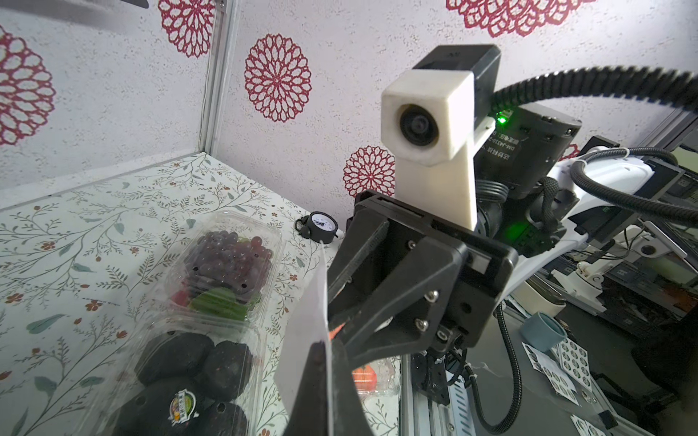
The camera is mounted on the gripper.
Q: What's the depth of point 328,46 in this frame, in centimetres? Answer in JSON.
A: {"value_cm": 62}
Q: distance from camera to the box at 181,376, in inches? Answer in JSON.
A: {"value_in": 10}
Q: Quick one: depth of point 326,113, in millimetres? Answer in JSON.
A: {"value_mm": 688}
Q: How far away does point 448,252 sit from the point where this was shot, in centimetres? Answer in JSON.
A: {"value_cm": 12}
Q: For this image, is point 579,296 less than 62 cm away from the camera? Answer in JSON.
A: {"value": false}
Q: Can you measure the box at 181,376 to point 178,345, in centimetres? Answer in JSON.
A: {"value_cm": 3}
